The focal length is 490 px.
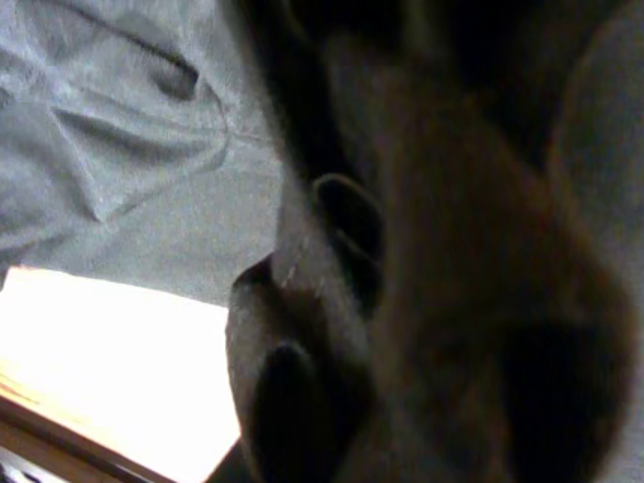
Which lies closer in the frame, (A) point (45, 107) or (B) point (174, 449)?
(A) point (45, 107)

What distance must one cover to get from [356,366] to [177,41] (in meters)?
0.13

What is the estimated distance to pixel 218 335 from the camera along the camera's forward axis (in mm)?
217

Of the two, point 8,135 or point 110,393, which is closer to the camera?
point 8,135

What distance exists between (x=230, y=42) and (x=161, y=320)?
139 mm

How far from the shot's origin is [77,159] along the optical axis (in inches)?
7.53

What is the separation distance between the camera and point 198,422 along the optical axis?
24.9 cm

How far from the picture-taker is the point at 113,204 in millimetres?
192

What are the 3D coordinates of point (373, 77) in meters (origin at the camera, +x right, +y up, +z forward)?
(0.011, 0.036, 0.105)

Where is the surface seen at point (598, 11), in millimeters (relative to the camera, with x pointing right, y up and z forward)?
(64, 53, 110)

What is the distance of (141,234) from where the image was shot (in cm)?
20.8

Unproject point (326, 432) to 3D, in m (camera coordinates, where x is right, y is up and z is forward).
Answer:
(0.001, -0.026, 0.067)

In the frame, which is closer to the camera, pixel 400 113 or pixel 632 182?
pixel 400 113

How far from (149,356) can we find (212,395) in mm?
38

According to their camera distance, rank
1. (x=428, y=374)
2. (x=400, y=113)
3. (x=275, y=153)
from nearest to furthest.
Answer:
(x=428, y=374) < (x=400, y=113) < (x=275, y=153)

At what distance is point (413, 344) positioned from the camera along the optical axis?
66mm

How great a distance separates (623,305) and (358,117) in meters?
0.09

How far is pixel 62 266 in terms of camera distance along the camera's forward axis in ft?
0.78

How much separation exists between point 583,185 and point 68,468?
0.30m

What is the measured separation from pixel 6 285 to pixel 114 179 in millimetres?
135

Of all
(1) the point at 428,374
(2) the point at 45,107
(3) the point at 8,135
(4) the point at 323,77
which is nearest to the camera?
(1) the point at 428,374

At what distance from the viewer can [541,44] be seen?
115mm

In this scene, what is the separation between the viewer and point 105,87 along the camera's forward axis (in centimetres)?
16.2
